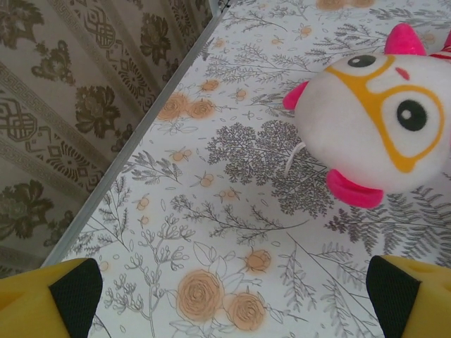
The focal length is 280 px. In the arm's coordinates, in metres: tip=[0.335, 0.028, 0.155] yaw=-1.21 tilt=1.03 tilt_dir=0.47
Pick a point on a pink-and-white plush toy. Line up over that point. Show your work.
Pink-and-white plush toy: pixel (373, 114)
Spot straight below the gripper: (264, 309)
Offset right in the image: about 0.087 m
Offset up in the image: about 0.107 m
Image right, in the arm's axes = (cos(yaw), sin(yaw)) = (cos(-1.21), sin(-1.21)) = (0.353, -0.936)
Image up, in the arm's axes = (-sin(yaw), cos(yaw)) = (0.936, 0.353)
Move = offset right * image right + offset up * image up = 0.087 * (0.353, -0.936) + 0.107 * (0.936, 0.353) = (0.131, -0.044) m
Goal = tip + move = (0.335, 0.028) + (0.131, -0.044) = (0.466, -0.016) m
Distance to move = sqrt(0.131^2 + (-0.044)^2) = 0.138 m
Lined up before the move (within 0.02 m)? 0.138 >= 0.02, so no
